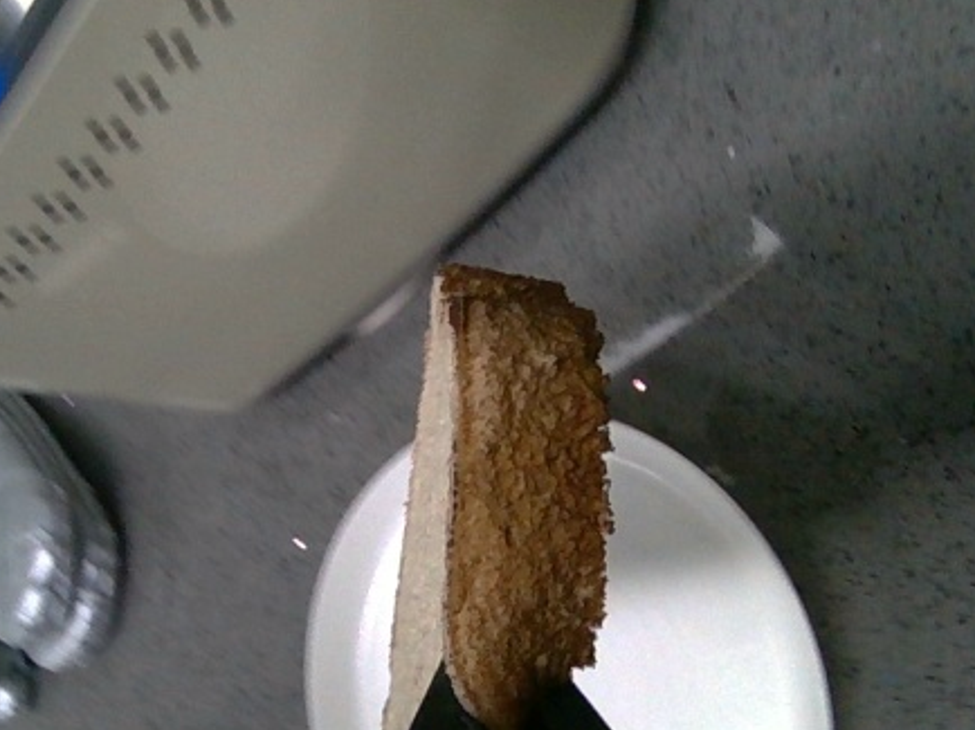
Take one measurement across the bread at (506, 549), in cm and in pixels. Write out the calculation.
True span ≈ 4.6 cm
Edge pixels: (486, 727), (537, 280)
Apparent span = √((537 - 486)² + (727 - 280)²) = 450 px
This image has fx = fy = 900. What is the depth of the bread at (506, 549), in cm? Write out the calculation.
Distance = focal length · true span / apparent span = 900 · 4.6 / 450 = 9.2 cm
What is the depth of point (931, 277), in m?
0.23
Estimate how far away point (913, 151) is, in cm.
23.3
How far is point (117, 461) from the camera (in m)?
0.47
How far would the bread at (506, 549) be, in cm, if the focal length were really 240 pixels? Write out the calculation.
Distance = focal length · true span / apparent span = 240 · 4.6 / 450 = 2.5 cm
